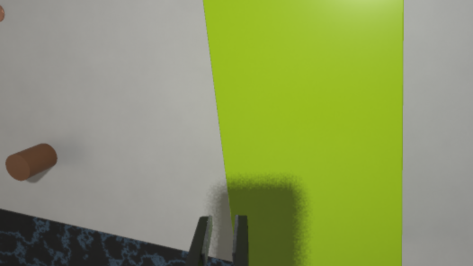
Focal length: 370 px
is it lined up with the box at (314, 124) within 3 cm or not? no
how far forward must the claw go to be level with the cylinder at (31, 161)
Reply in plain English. About 18.4 cm.
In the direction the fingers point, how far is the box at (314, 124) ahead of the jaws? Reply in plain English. That'd be 10.9 cm.
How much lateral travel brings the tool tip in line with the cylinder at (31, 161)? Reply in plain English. Best guess: 21.8 cm left.
